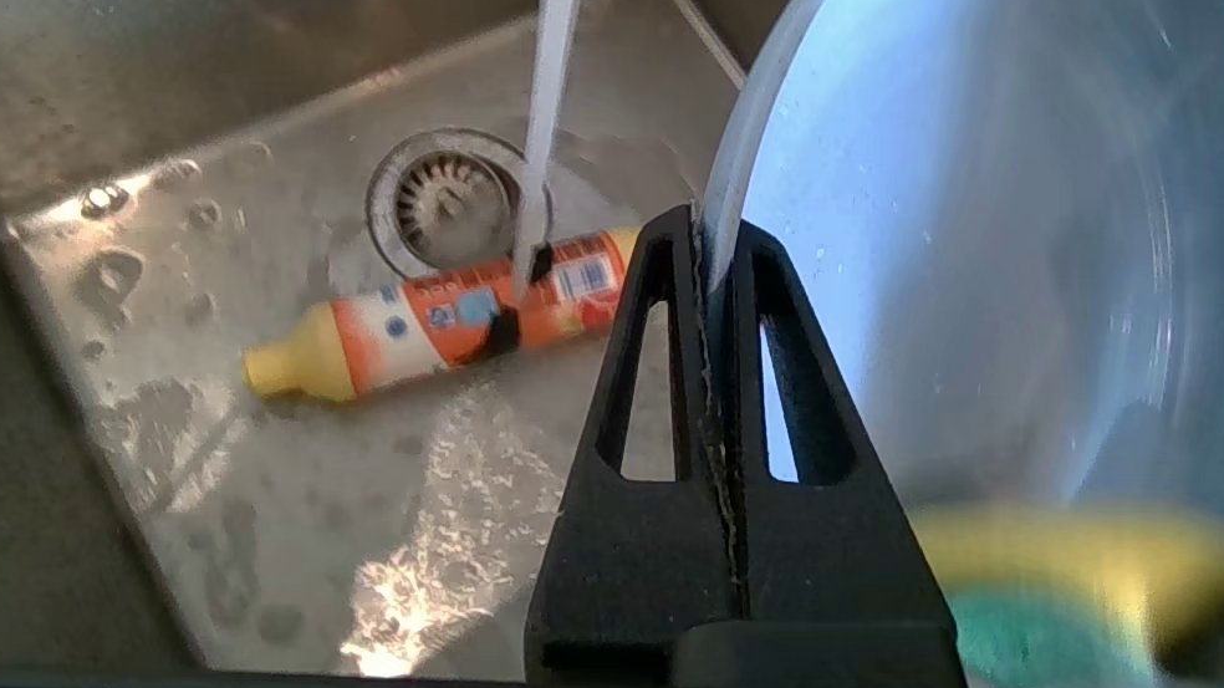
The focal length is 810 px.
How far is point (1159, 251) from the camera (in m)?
0.215
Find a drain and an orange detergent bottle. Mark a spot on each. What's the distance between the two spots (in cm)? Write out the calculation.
Drain: at (445, 190), depth: about 52.1 cm
Orange detergent bottle: at (373, 340), depth: about 43.2 cm
Gap in the image plane: about 9.1 cm
Depth gap = 52.1 - 43.2 = 8.9 cm
Distance = sqrt(gap in the image plane^2 + depth gap^2) = sqrt(9.1^2 + 8.9^2) = 12.7 cm
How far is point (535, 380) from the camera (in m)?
0.492
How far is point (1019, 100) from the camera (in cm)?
19.1
